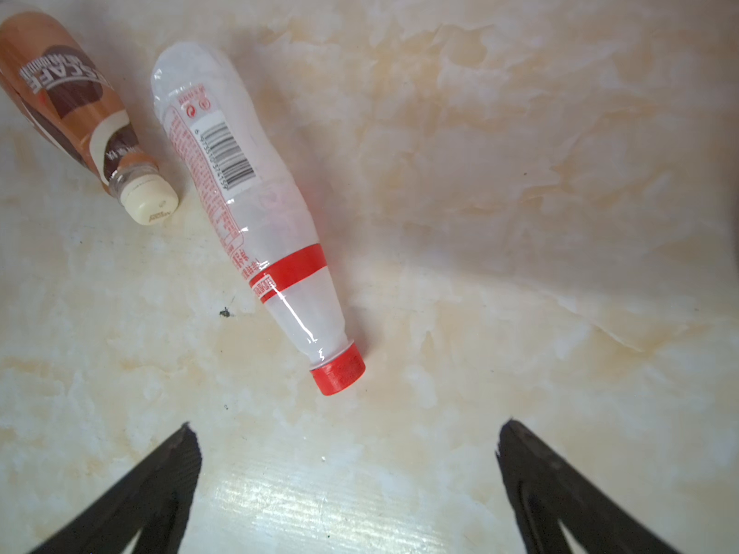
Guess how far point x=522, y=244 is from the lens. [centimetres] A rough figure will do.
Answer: 19 centimetres
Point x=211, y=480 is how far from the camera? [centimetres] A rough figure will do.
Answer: 21 centimetres
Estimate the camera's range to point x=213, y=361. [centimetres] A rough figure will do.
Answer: 21 centimetres
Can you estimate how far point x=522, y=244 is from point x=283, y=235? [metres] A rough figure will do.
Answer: 0.14 metres
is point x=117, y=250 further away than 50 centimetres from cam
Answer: no
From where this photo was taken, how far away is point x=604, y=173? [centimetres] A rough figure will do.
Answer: 19 centimetres
